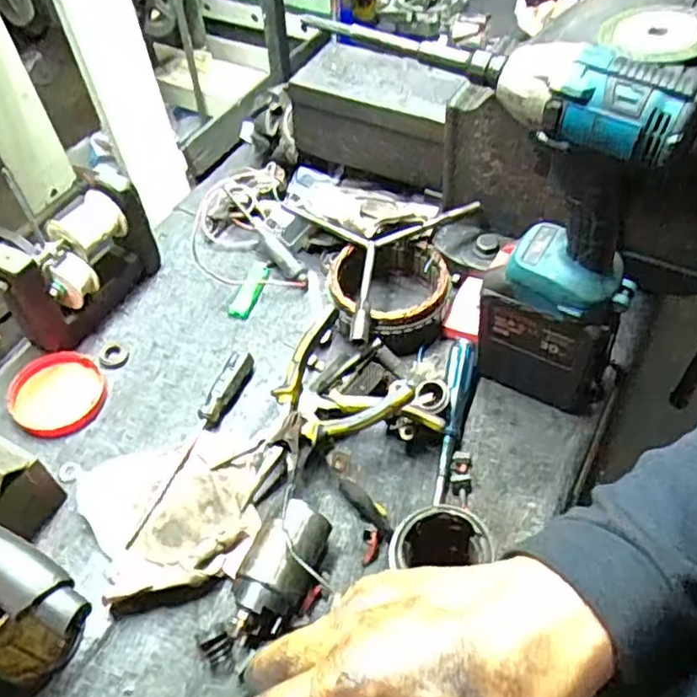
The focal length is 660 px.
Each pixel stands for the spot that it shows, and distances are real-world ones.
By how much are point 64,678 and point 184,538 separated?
131mm

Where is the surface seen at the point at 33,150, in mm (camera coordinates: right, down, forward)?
(-478, -301, 1014)

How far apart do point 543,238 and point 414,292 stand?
0.671ft

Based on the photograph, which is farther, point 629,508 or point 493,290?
point 493,290

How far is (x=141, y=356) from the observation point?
2.274 ft

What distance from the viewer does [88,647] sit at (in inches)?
20.91

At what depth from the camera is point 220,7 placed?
1.046 metres

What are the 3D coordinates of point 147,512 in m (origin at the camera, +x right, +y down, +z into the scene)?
(-0.175, 0.143, 0.584)

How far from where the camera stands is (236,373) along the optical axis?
0.649m

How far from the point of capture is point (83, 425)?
637mm

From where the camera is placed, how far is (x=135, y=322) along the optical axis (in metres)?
0.713

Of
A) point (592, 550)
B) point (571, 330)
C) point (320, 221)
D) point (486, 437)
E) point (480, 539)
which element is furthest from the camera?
point (320, 221)

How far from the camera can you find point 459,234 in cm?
74.2

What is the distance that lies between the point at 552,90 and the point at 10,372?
57.6 cm

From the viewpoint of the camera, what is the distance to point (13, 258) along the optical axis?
1.916 ft

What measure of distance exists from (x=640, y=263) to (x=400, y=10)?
47.8 centimetres

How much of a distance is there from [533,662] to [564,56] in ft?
1.228

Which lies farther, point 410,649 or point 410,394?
point 410,394

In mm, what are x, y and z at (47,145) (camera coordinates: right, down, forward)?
(-460, -311, 1022)

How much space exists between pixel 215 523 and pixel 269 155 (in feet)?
1.505

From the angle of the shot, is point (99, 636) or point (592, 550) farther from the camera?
point (99, 636)

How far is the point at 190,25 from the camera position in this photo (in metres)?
0.950

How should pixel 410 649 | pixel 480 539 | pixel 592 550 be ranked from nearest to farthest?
1. pixel 410 649
2. pixel 592 550
3. pixel 480 539
